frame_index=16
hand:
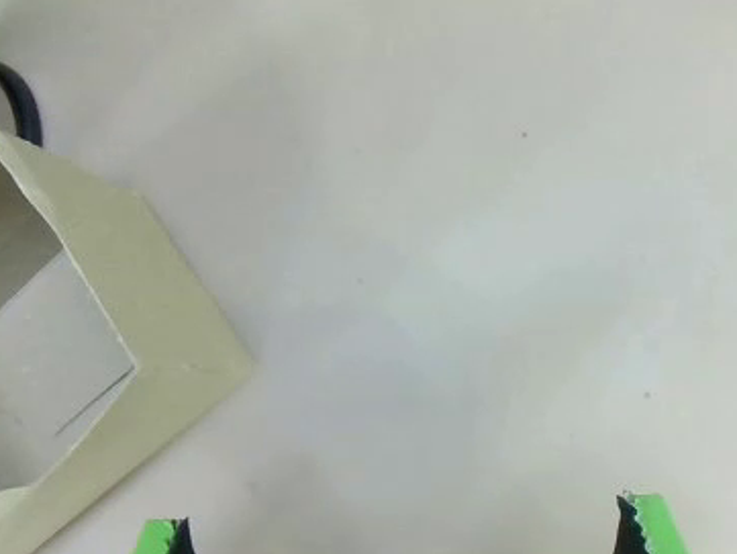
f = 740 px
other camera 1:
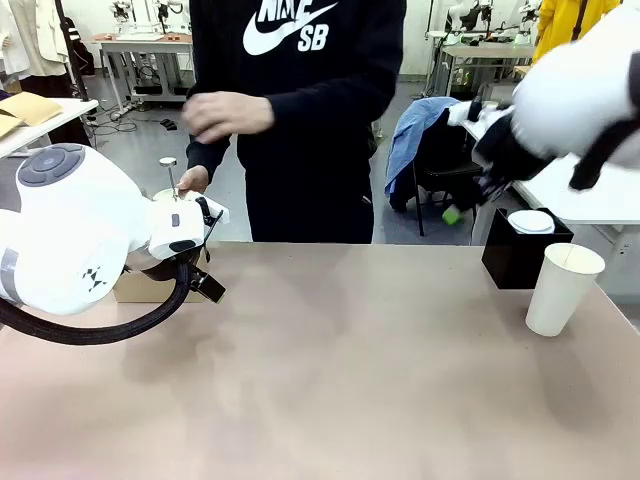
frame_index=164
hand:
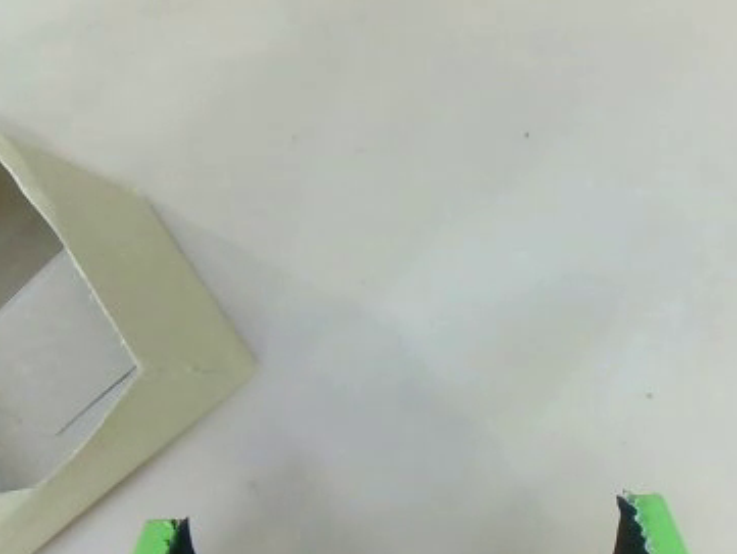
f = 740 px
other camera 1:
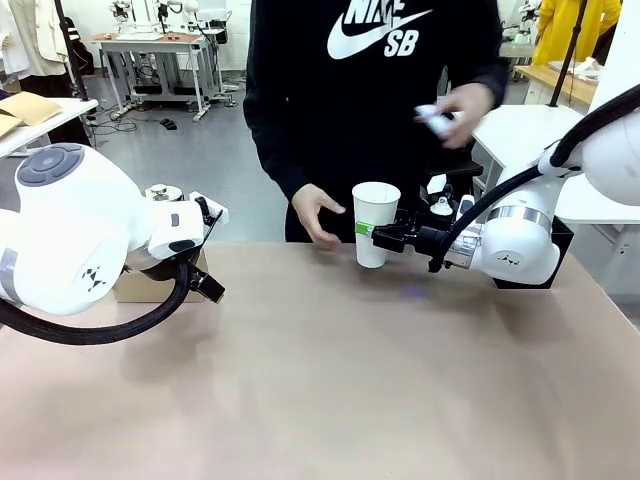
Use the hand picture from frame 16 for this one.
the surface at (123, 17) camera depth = 27.6 centimeters
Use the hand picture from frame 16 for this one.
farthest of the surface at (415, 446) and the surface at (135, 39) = the surface at (135, 39)
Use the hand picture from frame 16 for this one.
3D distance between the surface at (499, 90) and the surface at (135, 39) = 14.2 centimeters
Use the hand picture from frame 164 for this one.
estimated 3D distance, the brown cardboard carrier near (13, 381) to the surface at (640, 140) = 24.4 centimeters
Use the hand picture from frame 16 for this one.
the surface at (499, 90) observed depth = 24.6 centimeters
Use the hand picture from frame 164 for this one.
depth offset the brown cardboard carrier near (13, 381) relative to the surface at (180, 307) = 4.5 centimeters
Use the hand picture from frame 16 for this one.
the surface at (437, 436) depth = 23.4 centimeters
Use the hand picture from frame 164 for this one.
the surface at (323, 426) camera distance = 24.0 centimeters
